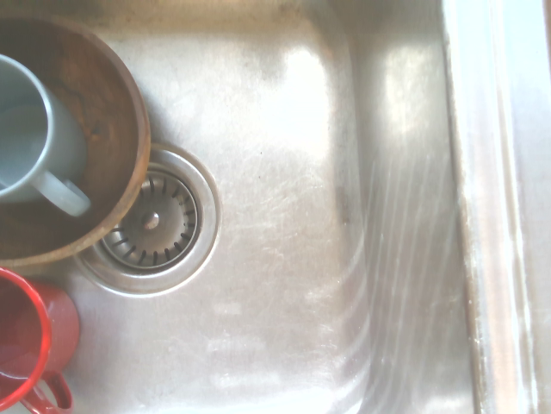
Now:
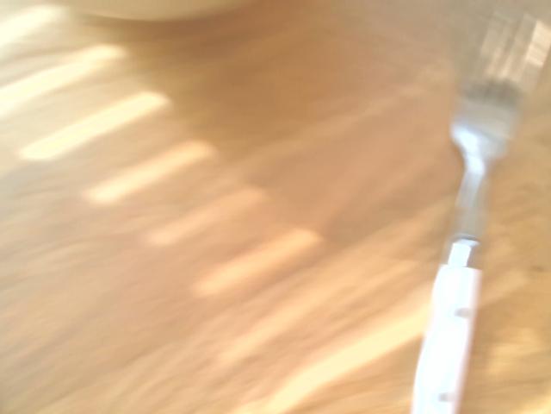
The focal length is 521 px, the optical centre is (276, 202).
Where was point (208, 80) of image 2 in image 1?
out of view
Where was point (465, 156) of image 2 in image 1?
out of view
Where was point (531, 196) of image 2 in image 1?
out of view
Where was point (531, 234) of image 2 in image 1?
out of view
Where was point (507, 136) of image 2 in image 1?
out of view
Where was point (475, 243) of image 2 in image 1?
out of view
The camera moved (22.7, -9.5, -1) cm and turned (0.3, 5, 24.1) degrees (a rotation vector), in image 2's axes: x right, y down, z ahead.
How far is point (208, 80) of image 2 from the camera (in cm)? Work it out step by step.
In image 1: out of view, so can't triangulate
Depth by eye ≈ 23.2 cm
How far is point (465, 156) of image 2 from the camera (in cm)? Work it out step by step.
In image 1: out of view, so can't triangulate
Depth by eye ≈ 23.6 cm
